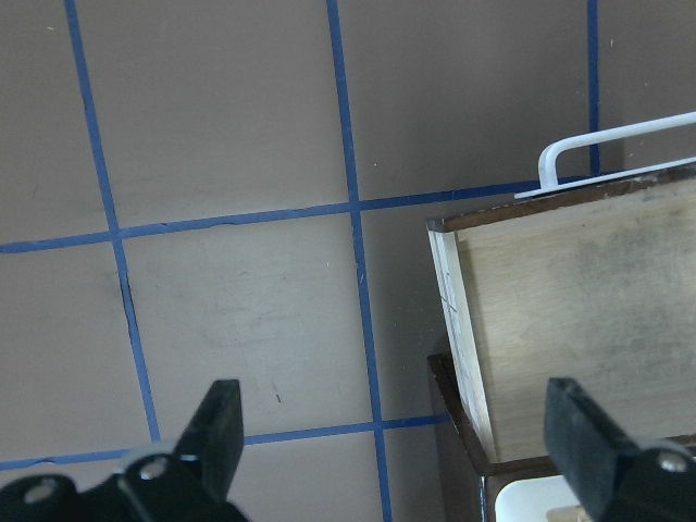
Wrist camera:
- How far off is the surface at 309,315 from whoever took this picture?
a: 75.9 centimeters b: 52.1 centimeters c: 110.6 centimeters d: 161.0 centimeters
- b
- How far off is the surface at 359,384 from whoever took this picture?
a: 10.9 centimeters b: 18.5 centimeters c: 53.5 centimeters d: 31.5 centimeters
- c
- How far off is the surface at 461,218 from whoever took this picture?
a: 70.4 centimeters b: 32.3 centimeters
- b
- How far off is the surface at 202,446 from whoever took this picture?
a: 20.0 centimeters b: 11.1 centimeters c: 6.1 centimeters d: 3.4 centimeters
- b
